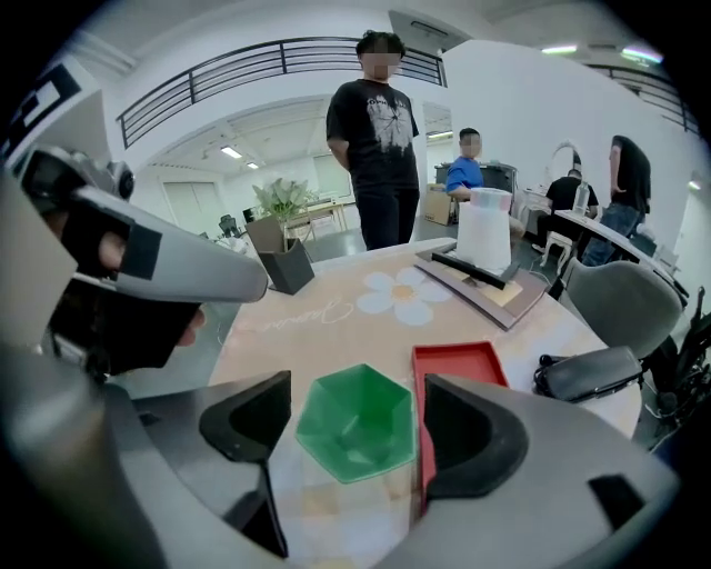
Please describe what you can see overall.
A round table with a flower-patterned cover stands in a bright white room, holding a green hexagonal container, a red tray, a dark open box, a white container and a dark case. A person in a black T-shirt stands behind the table, and a few other people are further back on the right. A balcony with a black railing runs along the upper part of the room.
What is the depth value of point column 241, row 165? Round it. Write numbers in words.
Eleven feet
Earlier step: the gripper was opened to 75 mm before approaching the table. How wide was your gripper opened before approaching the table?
75 mm
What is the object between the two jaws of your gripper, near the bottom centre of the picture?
It is a green hexagonal bowl or cup.
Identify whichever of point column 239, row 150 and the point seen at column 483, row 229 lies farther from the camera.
Point column 239, row 150
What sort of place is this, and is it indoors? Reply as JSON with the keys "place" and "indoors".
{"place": "open office or workshop-style room", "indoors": true}
